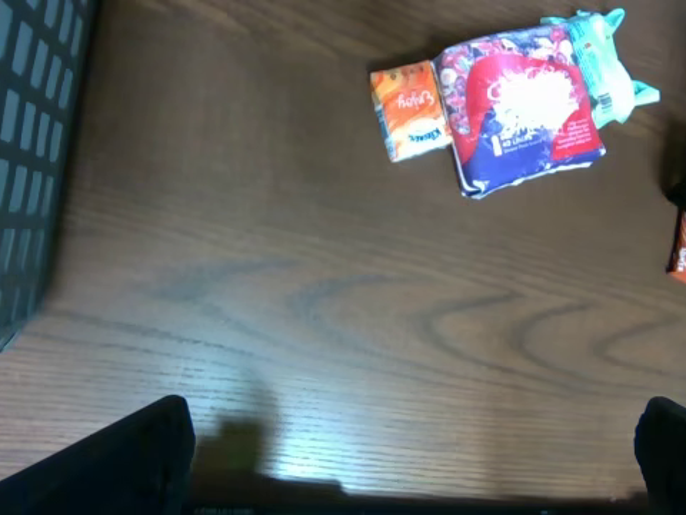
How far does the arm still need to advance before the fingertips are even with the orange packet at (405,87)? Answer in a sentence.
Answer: Only counting the approach direction, the orange packet at (405,87) is forward of the fingertip plane by 33.8 cm.
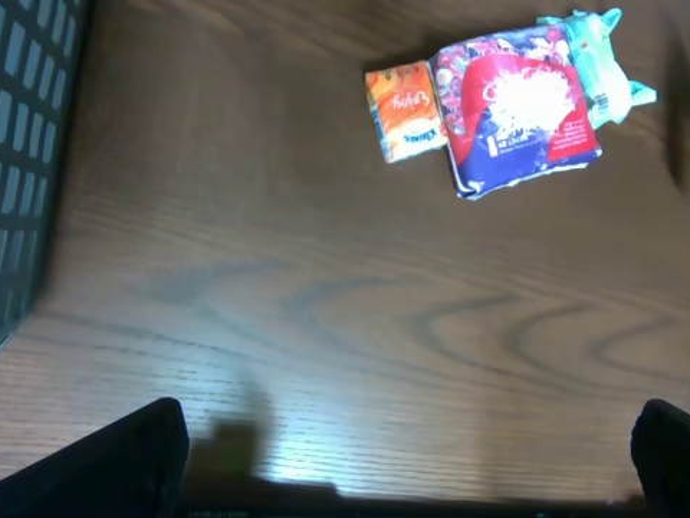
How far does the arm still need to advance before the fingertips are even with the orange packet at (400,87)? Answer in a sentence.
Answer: Only counting the approach direction, the orange packet at (400,87) is forward of the fingertip plane by 33.8 cm.
